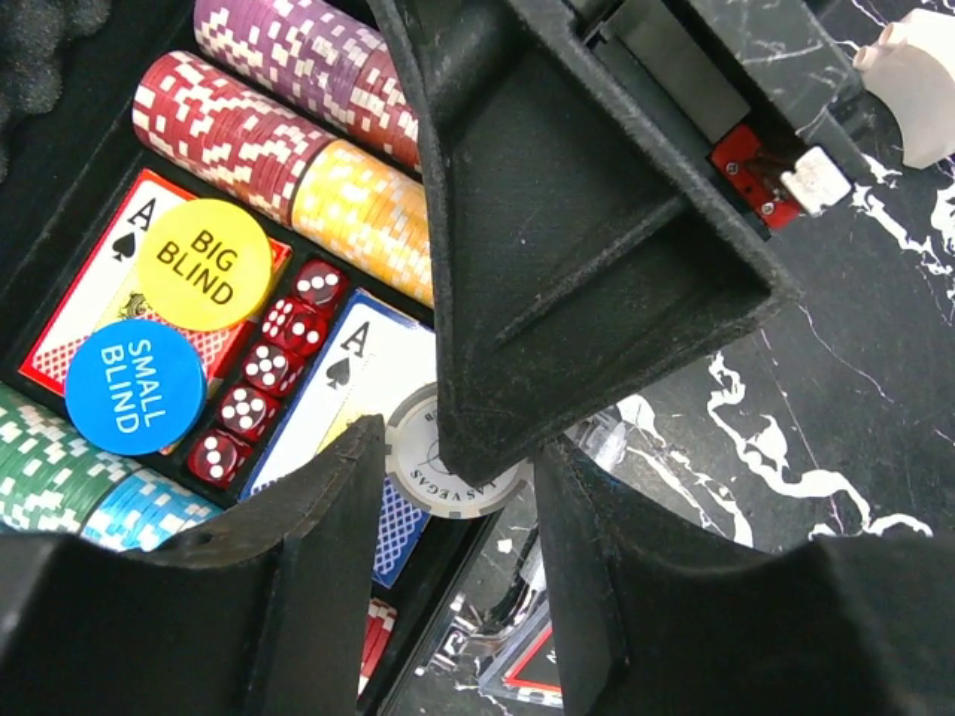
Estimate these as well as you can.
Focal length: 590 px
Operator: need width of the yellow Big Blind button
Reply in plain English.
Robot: It's about 5.0 cm across.
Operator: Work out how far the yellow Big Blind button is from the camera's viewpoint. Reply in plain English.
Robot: Estimated at 21.7 cm.
